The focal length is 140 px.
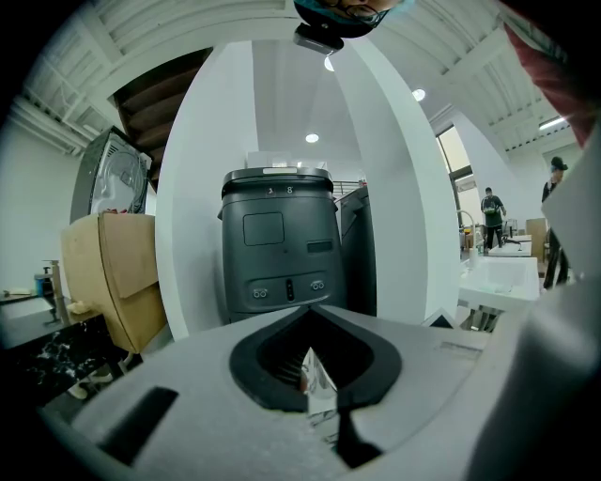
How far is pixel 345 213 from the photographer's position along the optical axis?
3.093 feet

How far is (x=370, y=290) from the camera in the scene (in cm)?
76.6

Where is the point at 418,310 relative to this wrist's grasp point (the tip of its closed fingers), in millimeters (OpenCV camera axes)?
(325, 157, 216)

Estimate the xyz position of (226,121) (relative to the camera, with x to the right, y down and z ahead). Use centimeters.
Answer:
(-61.9, -93.6, 86.3)

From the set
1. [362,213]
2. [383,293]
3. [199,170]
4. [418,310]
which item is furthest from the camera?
[362,213]

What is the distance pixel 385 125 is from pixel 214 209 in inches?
36.35

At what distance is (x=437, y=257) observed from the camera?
0.307m

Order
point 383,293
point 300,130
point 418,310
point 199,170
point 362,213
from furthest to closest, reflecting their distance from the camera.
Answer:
point 300,130 > point 362,213 > point 199,170 > point 383,293 > point 418,310

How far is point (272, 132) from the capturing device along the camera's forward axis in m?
4.487

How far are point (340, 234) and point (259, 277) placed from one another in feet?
2.246

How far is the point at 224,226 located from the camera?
551 millimetres

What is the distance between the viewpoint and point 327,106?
3.632 metres

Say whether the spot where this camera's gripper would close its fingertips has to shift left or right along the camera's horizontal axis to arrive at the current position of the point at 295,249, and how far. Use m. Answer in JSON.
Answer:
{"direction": "left", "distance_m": 0.043}

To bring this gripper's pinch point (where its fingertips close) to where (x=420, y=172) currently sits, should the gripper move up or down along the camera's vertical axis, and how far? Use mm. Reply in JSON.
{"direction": "up", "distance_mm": 239}

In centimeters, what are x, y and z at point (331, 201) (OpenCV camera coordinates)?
(12.5, -17.5, 65.0)

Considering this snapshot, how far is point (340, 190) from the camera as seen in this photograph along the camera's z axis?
5773 mm

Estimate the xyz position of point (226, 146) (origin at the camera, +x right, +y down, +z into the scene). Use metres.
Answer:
(-0.608, -0.728, 0.920)

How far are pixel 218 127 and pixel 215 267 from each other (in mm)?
920

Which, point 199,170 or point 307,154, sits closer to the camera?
point 199,170

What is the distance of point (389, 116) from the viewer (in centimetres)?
33.7

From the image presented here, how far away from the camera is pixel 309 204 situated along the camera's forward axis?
1.921 ft

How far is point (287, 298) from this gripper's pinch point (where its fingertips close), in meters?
0.466

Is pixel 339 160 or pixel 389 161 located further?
pixel 339 160

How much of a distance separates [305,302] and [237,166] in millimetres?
1336

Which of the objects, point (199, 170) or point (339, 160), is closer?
point (199, 170)

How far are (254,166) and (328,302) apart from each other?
163.1 cm

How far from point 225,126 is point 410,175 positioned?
1.272m
